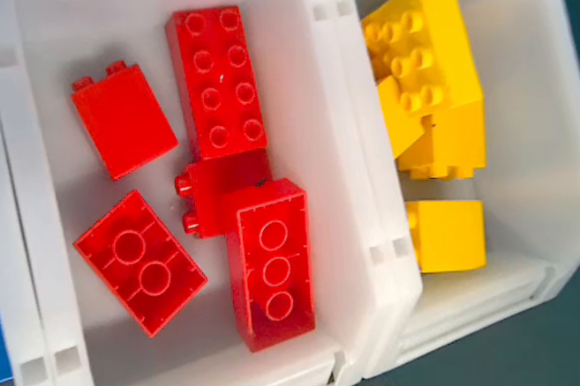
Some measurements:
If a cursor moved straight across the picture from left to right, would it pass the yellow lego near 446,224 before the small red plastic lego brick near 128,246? no
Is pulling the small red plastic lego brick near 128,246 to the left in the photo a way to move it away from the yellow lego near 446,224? yes
